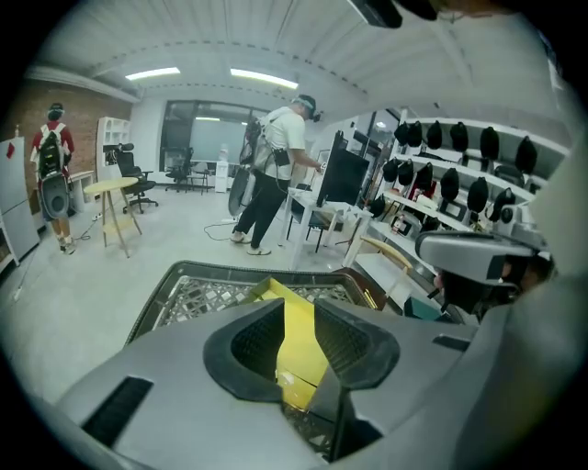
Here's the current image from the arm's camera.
more distant of the spot at x=209, y=130 / the yellow flat pack @ x=299, y=345: spot at x=209, y=130
more distant: the person @ x=281, y=174 or the spot at x=177, y=274: person @ x=281, y=174
estimated depth of the spot at x=190, y=151 (metres): 2.8
closer to viewer the spot at x=372, y=251 vs the spot at x=401, y=139: spot at x=401, y=139
the spot at x=406, y=193 z-depth (metres): 1.2
the spot at x=186, y=165 camera range (metres): 2.8
Euclidean distance the person @ x=281, y=174 to the yellow flat pack @ x=299, y=345 (metres): 1.2
